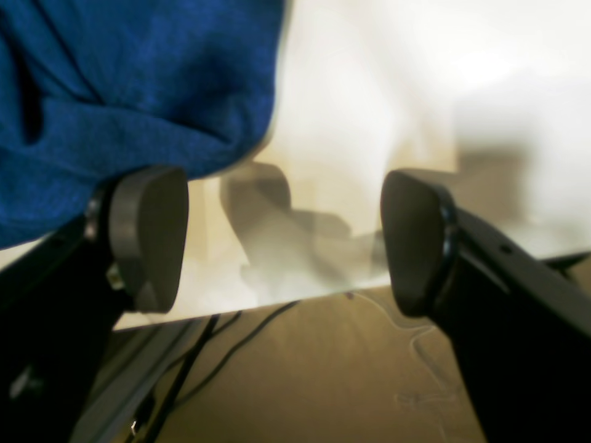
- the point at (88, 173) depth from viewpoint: 12.7 centimeters
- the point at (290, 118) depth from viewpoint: 11.6 centimeters
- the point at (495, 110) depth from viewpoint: 9.9 centimeters
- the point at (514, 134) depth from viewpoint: 10.0 centimeters
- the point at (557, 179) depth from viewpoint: 10.1 centimeters
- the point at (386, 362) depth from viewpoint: 117.0 centimeters
